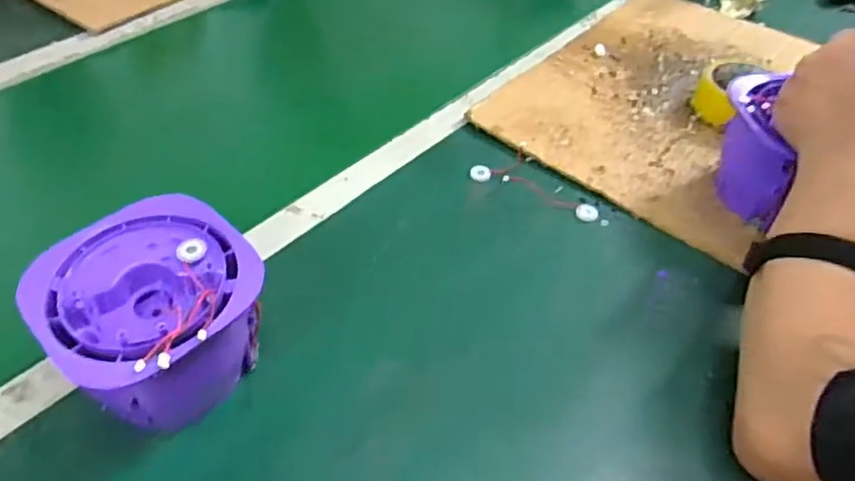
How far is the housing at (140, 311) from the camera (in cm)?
45.3
